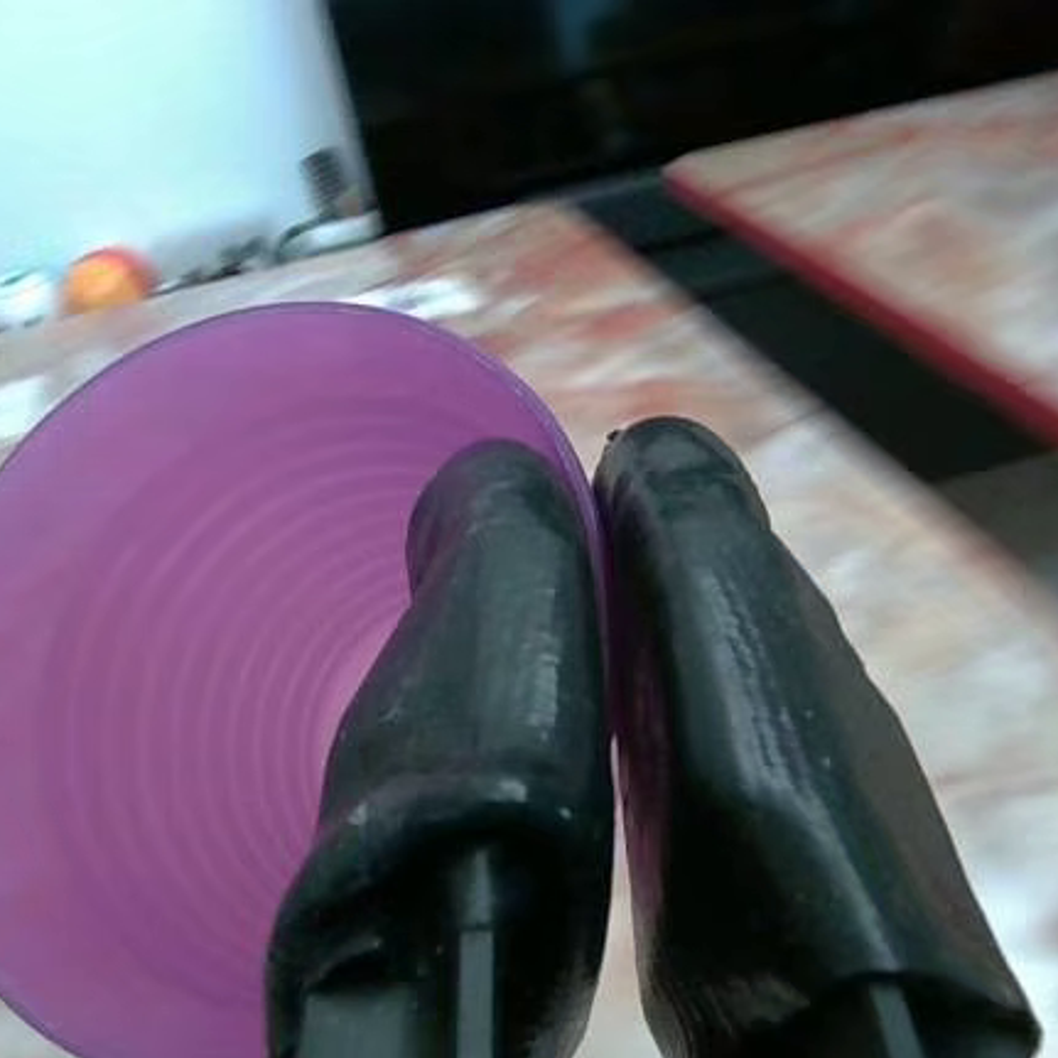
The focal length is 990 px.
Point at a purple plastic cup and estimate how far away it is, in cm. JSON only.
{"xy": [170, 595], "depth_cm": 12.7}
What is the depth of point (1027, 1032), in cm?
6.4
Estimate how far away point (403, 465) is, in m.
0.13
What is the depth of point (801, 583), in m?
0.07
